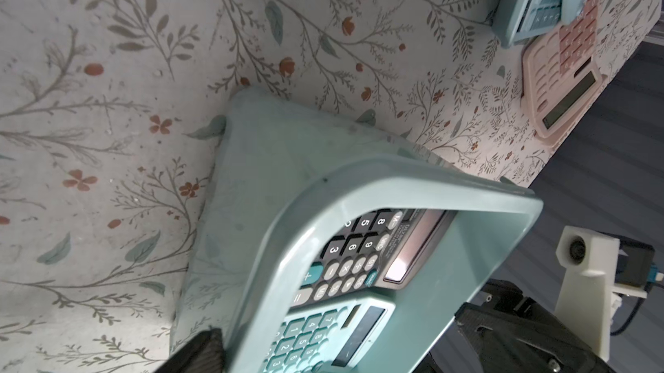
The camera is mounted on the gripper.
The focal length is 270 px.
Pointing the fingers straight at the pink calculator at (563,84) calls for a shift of 29.6 cm to the right and 3.8 cm up.
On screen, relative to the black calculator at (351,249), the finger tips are lower.
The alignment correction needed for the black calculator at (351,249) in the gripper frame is 0.2 cm to the right and 4.6 cm down.
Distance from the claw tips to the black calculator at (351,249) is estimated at 11.5 cm.
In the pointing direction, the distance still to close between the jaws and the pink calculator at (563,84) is 33.6 cm.
